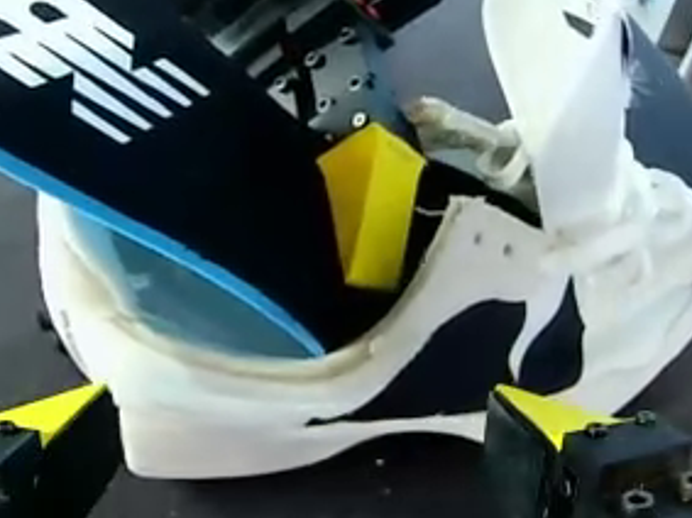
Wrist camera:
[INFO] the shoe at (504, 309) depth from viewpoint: 14.5 centimeters
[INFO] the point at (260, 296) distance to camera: 10.7 centimeters
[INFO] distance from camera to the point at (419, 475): 19.6 centimeters
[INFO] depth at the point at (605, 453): 7.1 centimeters
